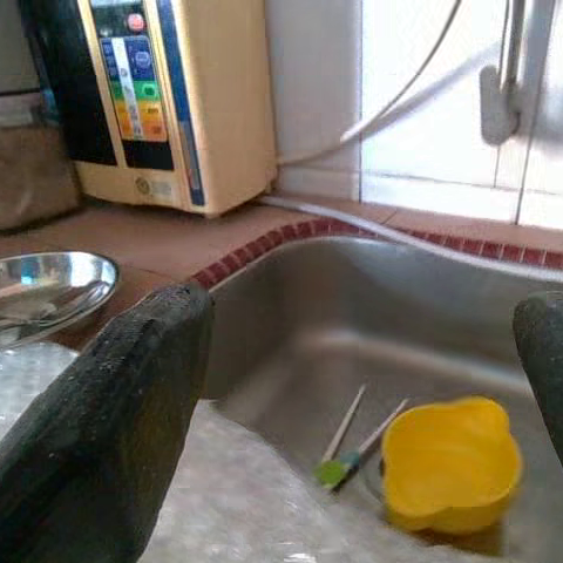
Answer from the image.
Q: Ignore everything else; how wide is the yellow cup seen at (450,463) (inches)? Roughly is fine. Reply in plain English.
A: For the yellow cup seen at (450,463), the width is 4 in.
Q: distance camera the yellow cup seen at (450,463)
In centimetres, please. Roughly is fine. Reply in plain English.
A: Relative to the camera, the yellow cup seen at (450,463) sits at a depth of 41 cm.
